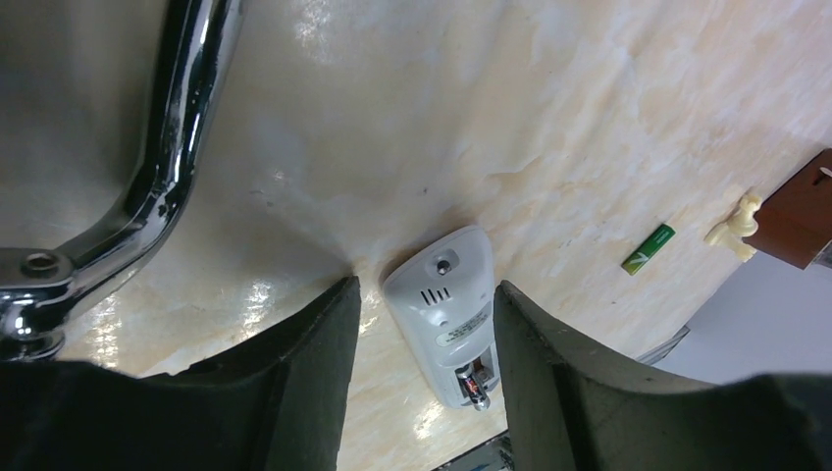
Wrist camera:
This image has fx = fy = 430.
Is the green battery @ 659,235 sitting left or right of the fingertips?

right

I need the approach-axis distance from the fingertips to the green battery @ 659,235. Answer in mm.

113 millimeters

